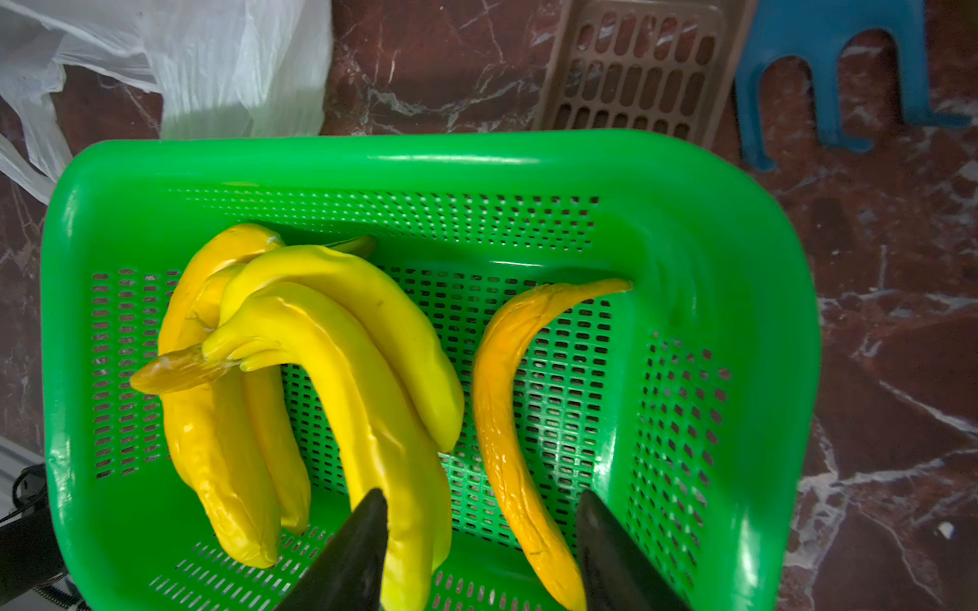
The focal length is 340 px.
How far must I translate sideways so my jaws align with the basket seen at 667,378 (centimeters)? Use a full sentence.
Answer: The left/right displacement of the basket seen at 667,378 relative to the tool tip is 8.8 cm to the right.
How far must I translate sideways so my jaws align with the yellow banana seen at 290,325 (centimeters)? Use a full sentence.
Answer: The left/right displacement of the yellow banana seen at 290,325 relative to the tool tip is 8.7 cm to the left.
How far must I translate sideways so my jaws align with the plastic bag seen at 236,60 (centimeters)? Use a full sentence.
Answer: The left/right displacement of the plastic bag seen at 236,60 relative to the tool tip is 19.2 cm to the left.
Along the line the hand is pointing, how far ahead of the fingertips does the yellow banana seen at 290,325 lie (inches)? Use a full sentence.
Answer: In the gripper's forward direction, the gap from the tips to the yellow banana seen at 290,325 measures 2.9 in.
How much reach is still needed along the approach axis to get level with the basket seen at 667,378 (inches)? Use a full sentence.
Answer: Depth-wise, along the approach, the basket seen at 667,378 lies in front of the fingers by 2.7 in.
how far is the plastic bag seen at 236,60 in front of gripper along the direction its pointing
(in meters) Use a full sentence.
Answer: Looking down the gripper's axis, the fingertips are behind the plastic bag seen at 236,60 by 0.257 m.
